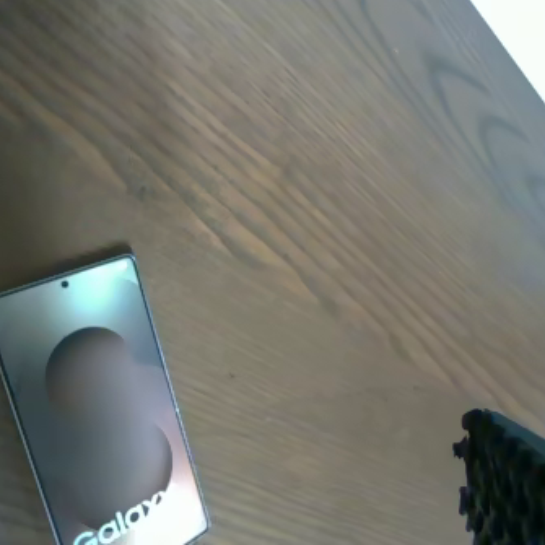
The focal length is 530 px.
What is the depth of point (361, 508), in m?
0.39
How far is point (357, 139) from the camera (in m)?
0.40
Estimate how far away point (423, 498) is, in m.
0.43
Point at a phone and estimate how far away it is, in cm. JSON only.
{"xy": [70, 326], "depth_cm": 25.5}
